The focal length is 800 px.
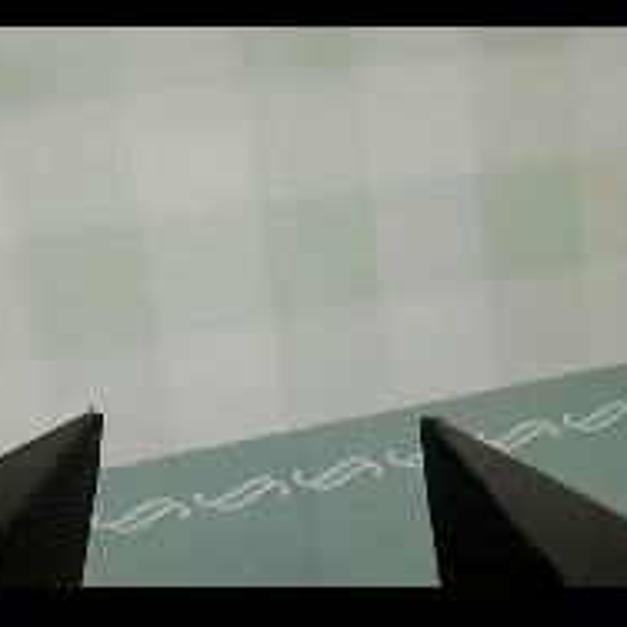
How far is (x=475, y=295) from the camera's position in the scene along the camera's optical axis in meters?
0.29

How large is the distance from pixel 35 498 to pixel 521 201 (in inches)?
9.44

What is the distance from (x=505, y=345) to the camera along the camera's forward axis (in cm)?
29.9

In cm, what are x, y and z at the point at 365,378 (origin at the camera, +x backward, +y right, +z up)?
(-28.6, 1.8, -2.3)

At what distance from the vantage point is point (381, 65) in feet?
0.90

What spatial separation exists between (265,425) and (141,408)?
4.3 centimetres

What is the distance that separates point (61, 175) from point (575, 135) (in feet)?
0.60

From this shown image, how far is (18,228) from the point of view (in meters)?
0.25

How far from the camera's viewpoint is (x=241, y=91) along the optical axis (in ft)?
0.86

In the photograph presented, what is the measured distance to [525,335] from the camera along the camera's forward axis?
0.30 metres

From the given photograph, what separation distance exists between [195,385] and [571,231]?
0.15m

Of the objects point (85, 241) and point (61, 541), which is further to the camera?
point (85, 241)

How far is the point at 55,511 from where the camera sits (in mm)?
95

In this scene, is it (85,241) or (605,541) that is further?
(85,241)

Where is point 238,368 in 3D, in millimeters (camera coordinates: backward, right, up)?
(-273, -26, -19)

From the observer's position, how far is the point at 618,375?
314 millimetres

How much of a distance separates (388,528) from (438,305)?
8.3 centimetres

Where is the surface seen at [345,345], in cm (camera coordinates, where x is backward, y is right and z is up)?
(-28.2, 1.1, -1.1)

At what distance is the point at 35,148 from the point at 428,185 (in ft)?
0.43

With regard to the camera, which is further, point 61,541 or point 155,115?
point 155,115

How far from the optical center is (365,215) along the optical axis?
0.28m
